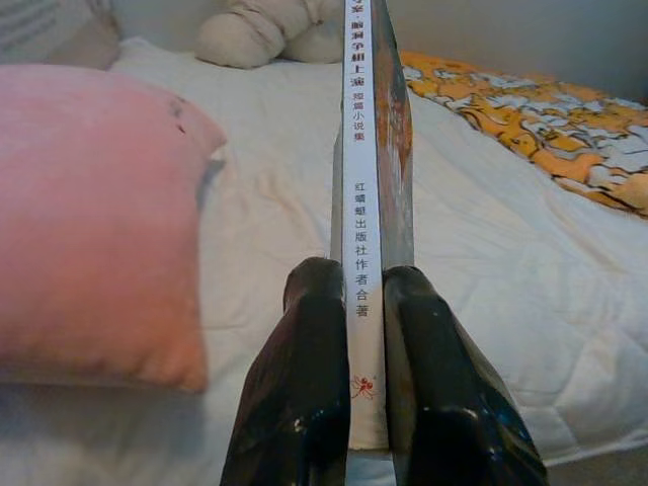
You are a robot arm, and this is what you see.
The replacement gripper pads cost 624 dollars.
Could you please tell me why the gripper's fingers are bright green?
They're actually black, not green.
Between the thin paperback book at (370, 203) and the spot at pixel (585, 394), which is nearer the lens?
The thin paperback book at (370, 203) is closest.
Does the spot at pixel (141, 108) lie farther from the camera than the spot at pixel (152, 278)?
Yes.
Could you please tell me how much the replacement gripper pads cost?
The replacement gripper pads cost 624 dollars.
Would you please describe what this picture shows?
A black gripper holds a thin book with Chinese text on its spine above a bed with white bedding, a pink pillow, a plush-looking beige object and an orange patterned fabric.
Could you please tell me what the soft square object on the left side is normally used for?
It is normally used for resting or supporting the head or body comfortably.
